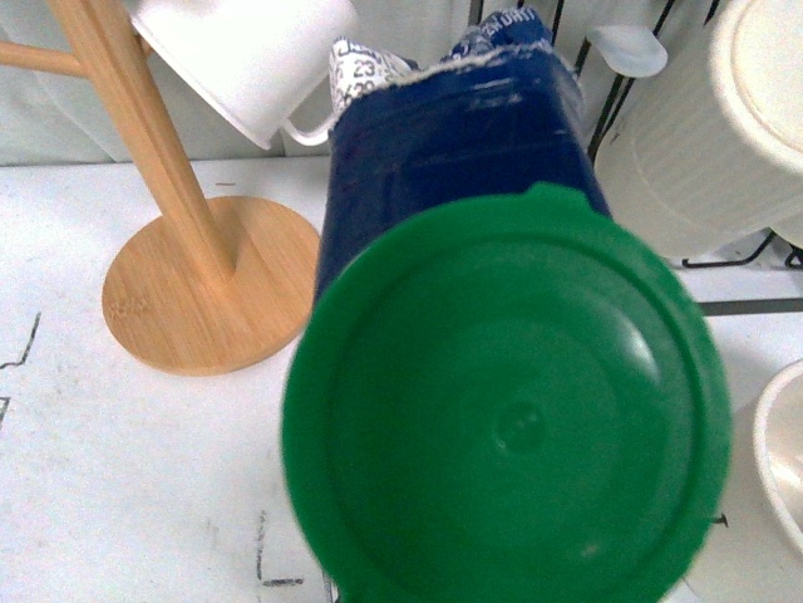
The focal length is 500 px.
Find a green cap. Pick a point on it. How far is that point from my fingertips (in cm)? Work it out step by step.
Where the fingertips would meet: at (445, 414), depth ~ 10.2 cm
Green cap: at (506, 430), depth ~ 6.0 cm
Ahead = object depth - fingertip depth = 6.0 - 10.2 = -4.2 cm
Right of the fingertips ~ 0.4 cm
Down from the fingertips ~ -0.7 cm
Total distance = sqrt(ahead**2 + right**2 + down**2) = sqrt((-4.2)**2 + 0.4**2 + (-0.7)**2) = 4.3 cm
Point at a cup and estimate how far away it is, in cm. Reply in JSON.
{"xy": [748, 562], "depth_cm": 16.4}
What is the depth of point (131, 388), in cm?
25.8
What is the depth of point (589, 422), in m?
0.060
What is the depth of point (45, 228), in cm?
32.4
